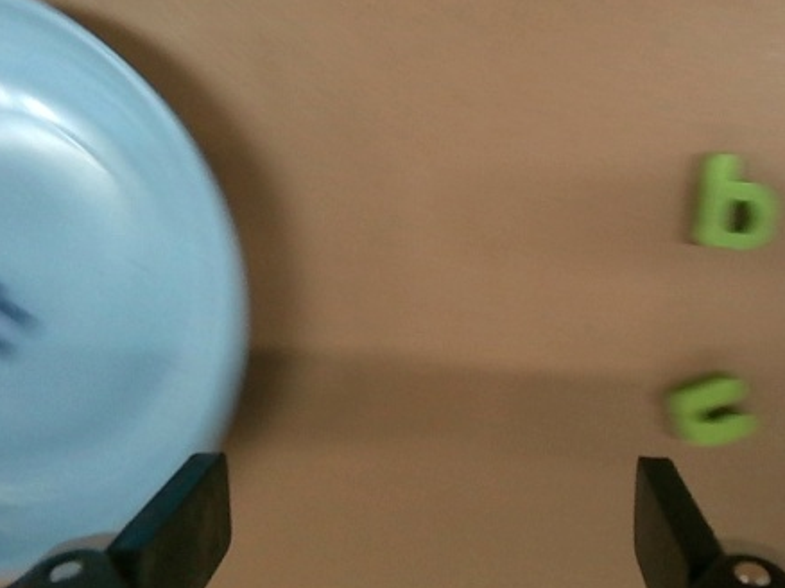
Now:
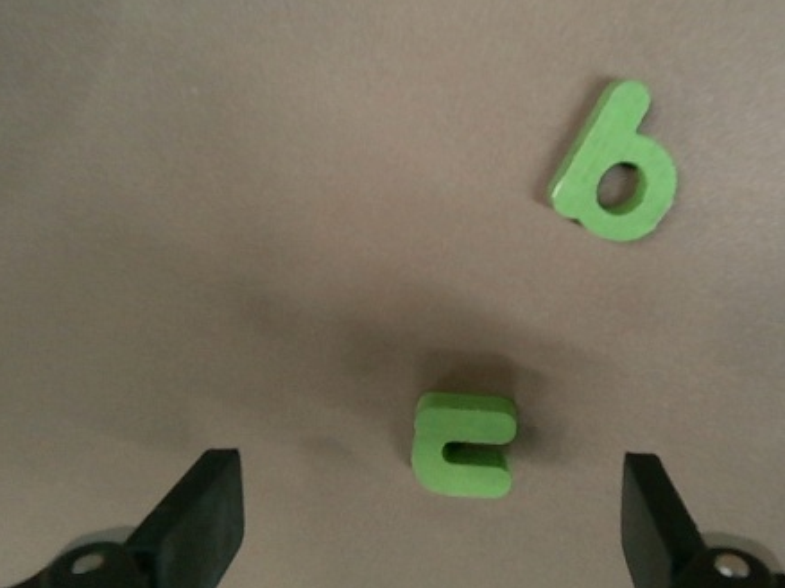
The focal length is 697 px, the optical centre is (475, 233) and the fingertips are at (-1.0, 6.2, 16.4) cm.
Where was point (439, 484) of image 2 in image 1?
[705, 440]
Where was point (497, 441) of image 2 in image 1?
[728, 399]
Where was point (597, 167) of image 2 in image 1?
[723, 211]
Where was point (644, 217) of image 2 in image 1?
[766, 228]
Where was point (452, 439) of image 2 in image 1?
[700, 409]
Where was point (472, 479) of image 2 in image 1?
[724, 429]
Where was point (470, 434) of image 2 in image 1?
[707, 403]
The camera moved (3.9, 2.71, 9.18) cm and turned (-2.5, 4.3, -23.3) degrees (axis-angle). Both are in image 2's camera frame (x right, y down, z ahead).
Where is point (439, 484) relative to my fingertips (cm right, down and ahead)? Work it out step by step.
Same point in image 1: (705, 440)
Lens distortion: small
Without the rotation = (705, 440) rotated by (2.5, -4.3, 23.3) degrees = (556, 466)
Disparity in x = 556 − 439 = 117 px
Pixels from centre = 556 − 475 = 81 px
Depth = (focal length × move right − pixels from centre × move ahead) / disparity = (697 × 3.9 − 81 × 9.18) / 117 = (2718.3 − 743.58) / 117 = 1974.72 / 117 = 16.9 cm
Right of the camera = (x − centre x) × depth / focal length = (439 − 475) × 16.9 / 697 = -0.9 cm
Down from the camera = (y − centre y) × depth / focal length = (484 − 233) × 16.9 / 697 = 6.1 cm
From the fingertips = (right, down, depth) − fingertips = (-0.9, 6.1, 16.9) − (-1.0, 6.2, 16.4) = (0.1, -0.1, 0.5) cm
Between the fingers? yes
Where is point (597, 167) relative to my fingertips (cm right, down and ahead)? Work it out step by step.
Same point in image 1: (723, 211)
Lens distortion: small
Without the rotation = (723, 211) rotated by (2.5, -4.3, 23.3) degrees = (662, 269)
Disparity in y = 269 − 167 = 102 px
Pixels from centre = 269 − 233 = 36 px
Depth = (focal length × move down − pixels from centre × move ahead) / disparity = (697 × 2.71 − 36 × 9.18) / 102 = (1888.87 − 330.48) / 102 = 1558.39 / 102 = 15.3 cm
Right of the camera = (x − centre x) × depth / focal length = (597 − 475) × 15.3 / 697 = 2.7 cm
Down from the camera = (y − centre y) × depth / focal length = (167 − 233) × 15.3 / 697 = -1.4 cm
From the fingertips = (right, down, depth) − fingertips = (2.7, -1.4, 15.3) − (-1.0, 6.2, 16.4) = (3.7, -7.6, -1.1) cm
Between the fingers? no
